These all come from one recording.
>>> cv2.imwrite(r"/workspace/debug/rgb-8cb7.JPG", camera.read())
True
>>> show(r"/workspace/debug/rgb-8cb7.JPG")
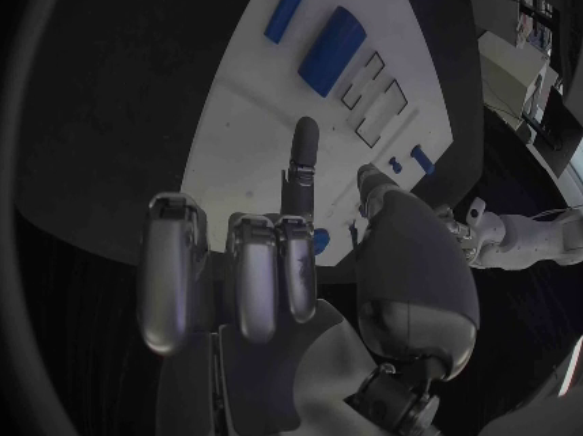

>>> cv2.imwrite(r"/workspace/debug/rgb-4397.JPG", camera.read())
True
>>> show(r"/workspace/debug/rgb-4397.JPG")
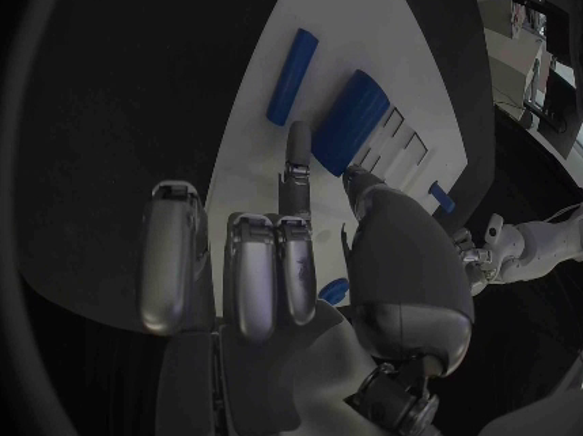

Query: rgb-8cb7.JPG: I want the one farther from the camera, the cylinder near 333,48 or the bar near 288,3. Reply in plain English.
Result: The cylinder is more distant.
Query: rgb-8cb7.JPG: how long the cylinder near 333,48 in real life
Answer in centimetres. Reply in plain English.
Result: Best guess, 6.0 cm.
